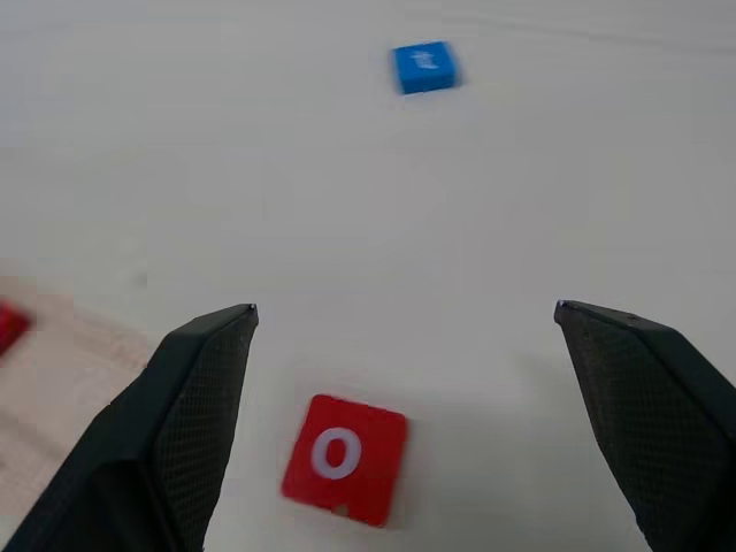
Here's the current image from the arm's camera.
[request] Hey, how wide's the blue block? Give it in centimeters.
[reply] 3.2
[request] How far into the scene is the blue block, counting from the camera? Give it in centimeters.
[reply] 23.0
